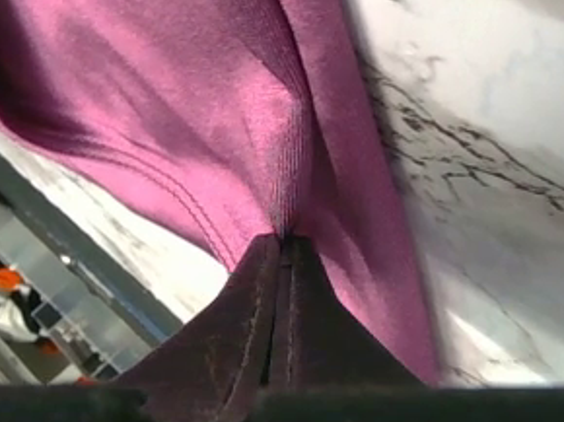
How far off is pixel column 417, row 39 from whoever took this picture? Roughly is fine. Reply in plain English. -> The camera is 99 mm from pixel column 417, row 39.
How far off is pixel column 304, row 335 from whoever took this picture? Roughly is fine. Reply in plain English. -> The camera is 96 mm from pixel column 304, row 335.
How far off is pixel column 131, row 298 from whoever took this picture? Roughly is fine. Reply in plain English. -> The camera is 462 mm from pixel column 131, row 298.
